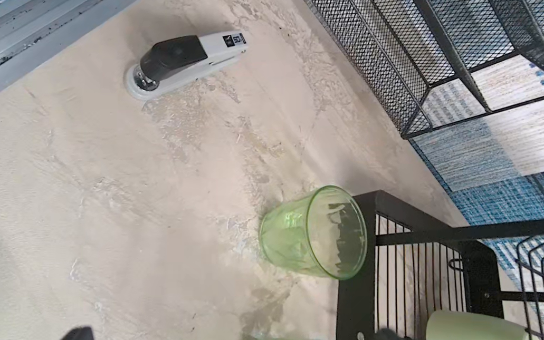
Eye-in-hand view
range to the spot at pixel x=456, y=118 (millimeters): 612
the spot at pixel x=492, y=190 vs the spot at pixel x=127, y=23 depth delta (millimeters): 314
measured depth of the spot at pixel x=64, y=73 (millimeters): 309
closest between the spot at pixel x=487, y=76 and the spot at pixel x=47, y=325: spot at pixel x=47, y=325
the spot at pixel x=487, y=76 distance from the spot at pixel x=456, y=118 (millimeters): 81
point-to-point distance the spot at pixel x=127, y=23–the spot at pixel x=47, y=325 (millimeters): 278
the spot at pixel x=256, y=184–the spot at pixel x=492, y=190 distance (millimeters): 478
